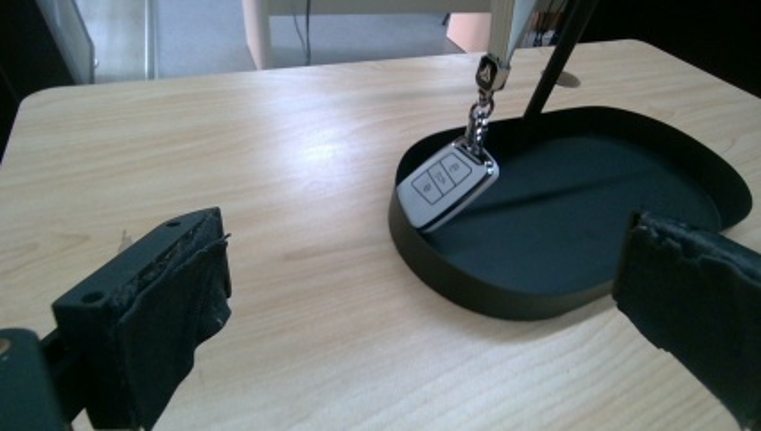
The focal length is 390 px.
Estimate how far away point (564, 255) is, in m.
0.265
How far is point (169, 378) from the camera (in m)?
0.068
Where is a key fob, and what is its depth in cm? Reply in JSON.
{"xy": [453, 176], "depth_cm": 23.9}
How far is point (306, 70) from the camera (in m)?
0.412
